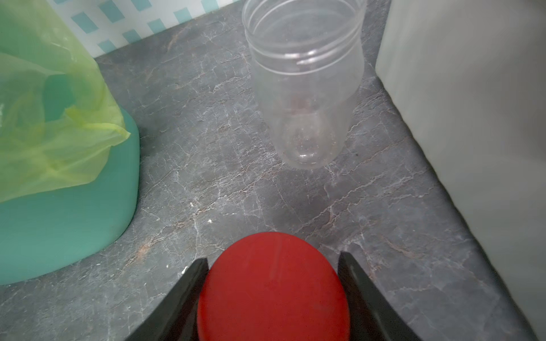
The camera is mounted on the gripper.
where's the red lid relative to the fingertips? xyz in centimeters, axes x right, y down, z forward (-0.2, -1.1, -1.0)
